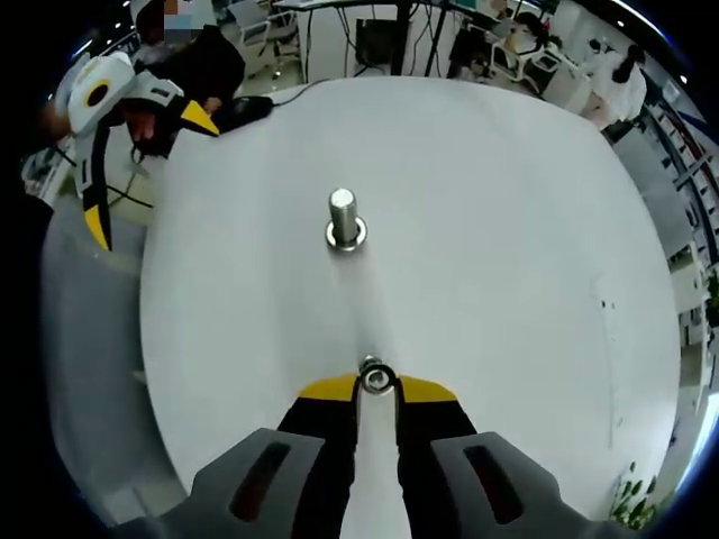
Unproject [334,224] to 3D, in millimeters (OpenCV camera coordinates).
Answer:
(-26, -39, 180)

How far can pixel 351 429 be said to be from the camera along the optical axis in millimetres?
67

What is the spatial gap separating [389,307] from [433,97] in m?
0.357

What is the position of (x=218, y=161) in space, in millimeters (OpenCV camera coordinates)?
(-204, -155, 251)

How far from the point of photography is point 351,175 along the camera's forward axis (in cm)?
24.4

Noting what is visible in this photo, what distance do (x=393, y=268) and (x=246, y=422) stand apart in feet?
0.649

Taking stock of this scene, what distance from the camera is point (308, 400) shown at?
8.0 centimetres

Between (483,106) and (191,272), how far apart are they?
1.689ft

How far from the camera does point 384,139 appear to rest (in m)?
0.266

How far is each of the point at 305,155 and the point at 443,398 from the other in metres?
0.277

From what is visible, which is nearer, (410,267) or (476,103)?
(410,267)

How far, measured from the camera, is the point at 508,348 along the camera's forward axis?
0.194 m

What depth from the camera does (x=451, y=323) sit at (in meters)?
0.200

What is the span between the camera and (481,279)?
8.43 inches

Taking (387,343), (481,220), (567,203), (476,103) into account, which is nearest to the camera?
(387,343)

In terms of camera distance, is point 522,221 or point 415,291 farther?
point 522,221

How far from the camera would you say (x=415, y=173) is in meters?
0.250

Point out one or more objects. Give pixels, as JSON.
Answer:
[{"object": "small silver ring", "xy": [373, 375]}]
